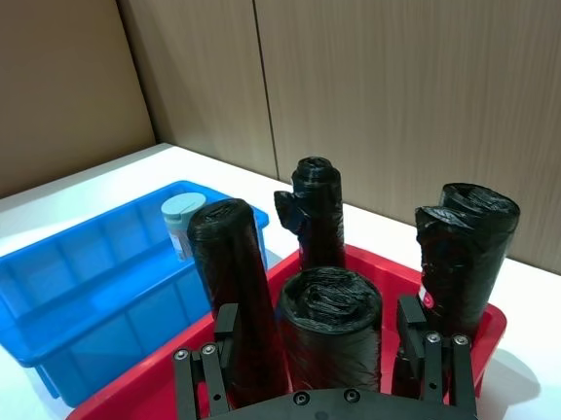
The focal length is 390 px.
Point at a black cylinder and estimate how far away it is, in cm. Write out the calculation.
Pixel: (329, 306)
Edge pixels: (279, 328), (380, 329)
Apparent size = sqrt((380 - 279)^2 + (329 - 328)^2) = 101 px
Real size ≈ 4.3 cm
Distance from the camera = focal length * real size / apparent size = 390 * 4.3 / 101 = 16.6 cm
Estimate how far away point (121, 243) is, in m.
0.467
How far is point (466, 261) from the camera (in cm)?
22.4
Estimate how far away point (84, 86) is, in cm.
76.3
